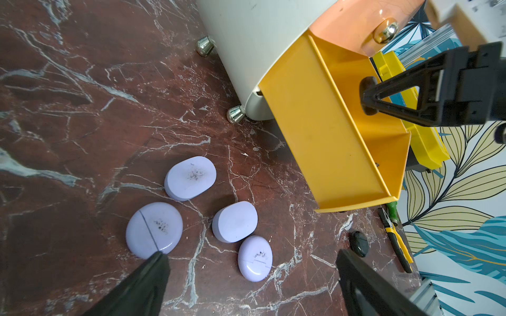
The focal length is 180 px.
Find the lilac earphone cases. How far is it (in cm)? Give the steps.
Location: (235, 221)
Opposite edges: (213, 233), (256, 211)
Size in pixels = sqrt((256 - 213)**2 + (233 - 211)**2) = 48 px
True size ~ 6.1 cm
Depth = focal length * true size / size in pixels = 180 * 6.1 / 48 = 22.9 cm
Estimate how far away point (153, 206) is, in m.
0.18
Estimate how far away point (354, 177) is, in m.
0.17
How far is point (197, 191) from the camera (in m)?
0.20
